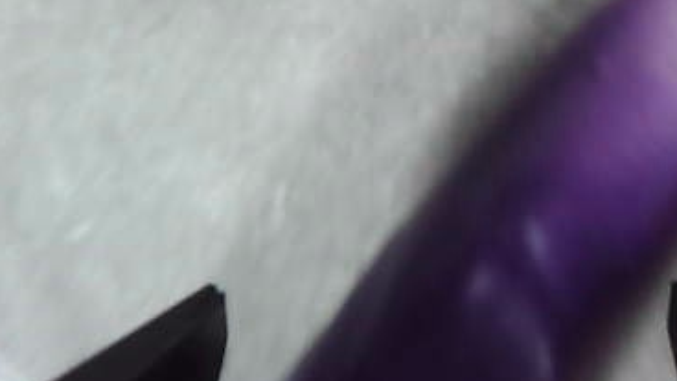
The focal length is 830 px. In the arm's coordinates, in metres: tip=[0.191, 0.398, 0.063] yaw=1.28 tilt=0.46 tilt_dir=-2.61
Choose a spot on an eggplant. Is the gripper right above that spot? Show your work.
Eggplant: pixel (580, 223)
Spot straight below the gripper: (464, 299)
Error right in the picture ≈ 0.016 m
Error up in the picture ≈ 0.011 m
Picture right, in the arm's axes = (cos(yaw), sin(yaw)) = (cos(1.28), sin(1.28)) = (0.287, 0.958)
Picture up, in the arm's axes = (-sin(yaw), cos(yaw)) = (-0.958, 0.287)
Move = error right × picture right + error up × picture up = 0.016 × (0.287, 0.958) + 0.011 × (-0.958, 0.287) = (-0.006, 0.018) m
Target = tip + move = (0.191, 0.398) + (-0.006, 0.018) = (0.185, 0.416) m
Length of the move = √((-0.006)² + 0.018²) = 0.019 m
Lined up (within 0.02 m)? 0.019 < 0.02, so yes
